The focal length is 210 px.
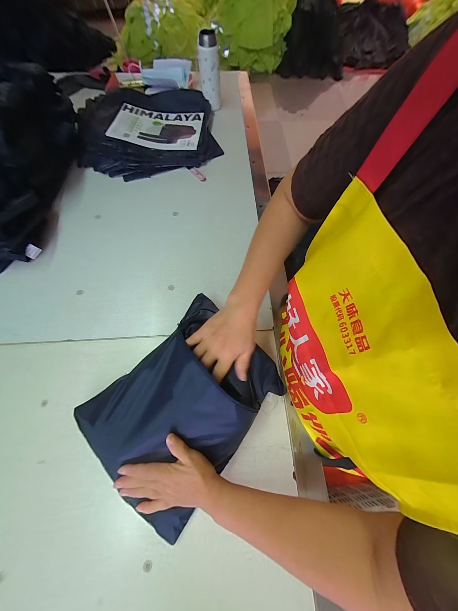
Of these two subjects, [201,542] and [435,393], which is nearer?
[435,393]

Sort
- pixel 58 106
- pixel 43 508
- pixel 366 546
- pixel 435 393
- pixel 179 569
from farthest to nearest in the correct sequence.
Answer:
pixel 58 106
pixel 43 508
pixel 179 569
pixel 366 546
pixel 435 393

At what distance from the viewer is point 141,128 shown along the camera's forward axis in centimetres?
70.1

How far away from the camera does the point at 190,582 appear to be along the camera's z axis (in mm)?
314

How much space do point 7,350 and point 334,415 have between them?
24.71 inches

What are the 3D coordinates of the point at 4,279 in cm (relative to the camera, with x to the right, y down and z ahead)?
(-55.2, -6.4, 51.4)

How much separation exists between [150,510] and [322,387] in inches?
12.97

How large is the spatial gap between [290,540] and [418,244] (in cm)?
33.8

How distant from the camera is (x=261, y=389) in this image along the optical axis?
0.360m

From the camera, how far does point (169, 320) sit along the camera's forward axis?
48.4 centimetres

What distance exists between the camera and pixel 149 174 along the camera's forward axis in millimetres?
659

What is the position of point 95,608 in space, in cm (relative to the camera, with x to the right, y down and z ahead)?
(-19.2, 43.7, 30.2)

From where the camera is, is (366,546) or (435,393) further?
(366,546)

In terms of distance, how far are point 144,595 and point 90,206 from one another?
820 mm

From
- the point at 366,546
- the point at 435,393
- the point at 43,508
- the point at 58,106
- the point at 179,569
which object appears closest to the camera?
the point at 435,393

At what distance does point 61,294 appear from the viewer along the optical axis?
50.5cm

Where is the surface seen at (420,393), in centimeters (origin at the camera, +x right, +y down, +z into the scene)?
(13.6, 6.3, 14.9)

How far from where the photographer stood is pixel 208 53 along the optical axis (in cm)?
67.2

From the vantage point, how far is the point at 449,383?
0.133 meters

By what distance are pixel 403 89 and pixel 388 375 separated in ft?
0.722

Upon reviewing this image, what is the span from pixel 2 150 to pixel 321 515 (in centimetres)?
90.8

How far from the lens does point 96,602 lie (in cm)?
30.5

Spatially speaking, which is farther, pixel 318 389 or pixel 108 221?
pixel 108 221
